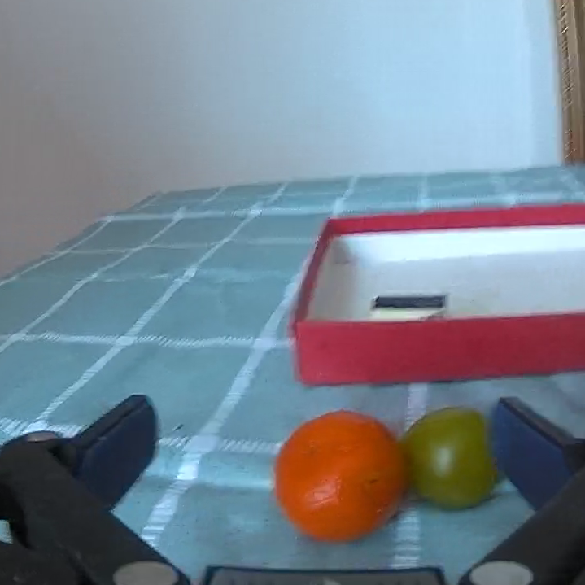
how wide would u say the orange at (x=338, y=473) is
I need it in cm. Just the number. 4.2
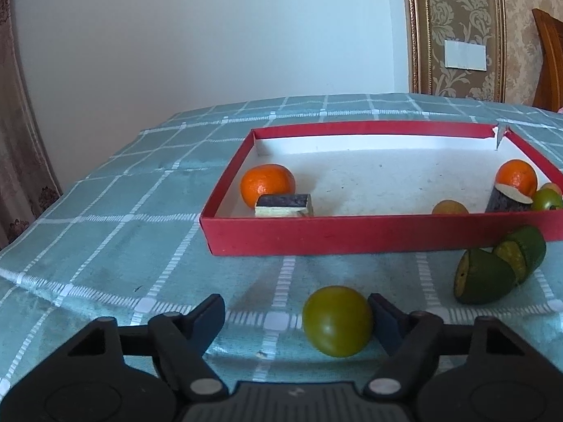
how wide would u say the round green fruit at (x=337, y=316) is
I need it in cm. Just the number. 3.1
